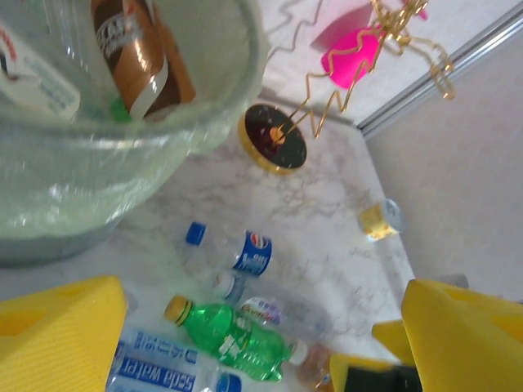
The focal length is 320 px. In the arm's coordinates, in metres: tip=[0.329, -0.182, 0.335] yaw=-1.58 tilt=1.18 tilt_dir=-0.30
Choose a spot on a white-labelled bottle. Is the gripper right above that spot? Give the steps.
White-labelled bottle: at (32, 77)
Going straight down, the gripper lands at: (81, 363)
Gap right in the picture ≈ -0.102 m
Gap up in the picture ≈ 0.140 m
Picture right, in the arm's axes = (cos(yaw), sin(yaw)) = (cos(-1.58), sin(-1.58)) = (-0.009, -1.000)
Picture up, in the arm's axes = (-sin(yaw), cos(yaw)) = (1.000, -0.009)
Move = gap right × picture right + gap up × picture up = -0.102 × (-0.009, -1.000) + 0.140 × (1.000, -0.009) = (0.141, 0.101) m
Goal = tip + move = (0.329, -0.182) + (0.141, 0.101) = (0.470, -0.081) m
Distance to move = √(0.141² + 0.101²) = 0.173 m
Lined up (within 0.02 m)? 0.173 ≥ 0.02, so no
